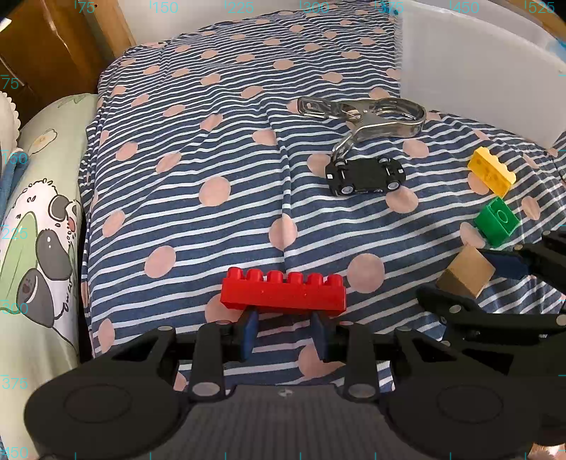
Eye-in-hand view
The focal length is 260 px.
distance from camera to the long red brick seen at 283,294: 5.5 inches
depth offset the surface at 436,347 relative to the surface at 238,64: -8.6 inches
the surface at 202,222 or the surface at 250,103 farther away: the surface at 250,103
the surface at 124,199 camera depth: 8.1 inches
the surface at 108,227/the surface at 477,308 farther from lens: the surface at 108,227
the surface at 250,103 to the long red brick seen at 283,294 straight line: 8.6 inches
